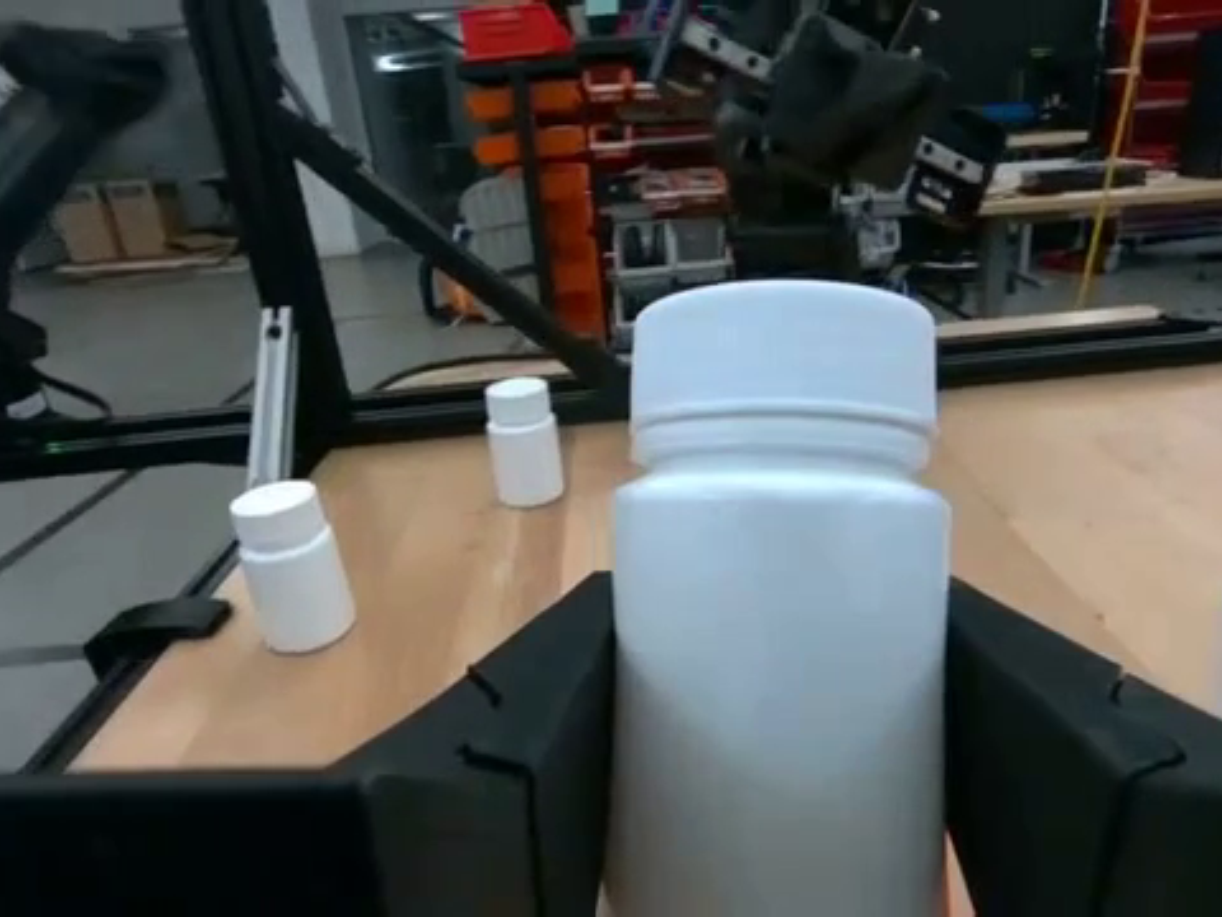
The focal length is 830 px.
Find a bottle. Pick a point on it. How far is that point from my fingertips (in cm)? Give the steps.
Where the fingertips would meet: at (761, 605), depth ≈ 10.9 cm
Bottle: at (782, 526), depth ≈ 7.9 cm
Forward = object depth - fingertip depth = 7.9 - 10.9 = -3.0 cm
Right of the fingertips ≈ -0.1 cm
Down from the fingertips ≈ -1.3 cm
Total distance = √(forward² + right² + down²) = √((-3.0)² + (-0.1)² + (-1.3)²) = 3.3 cm
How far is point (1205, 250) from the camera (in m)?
4.50
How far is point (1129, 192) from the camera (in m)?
2.12
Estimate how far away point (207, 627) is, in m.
0.39
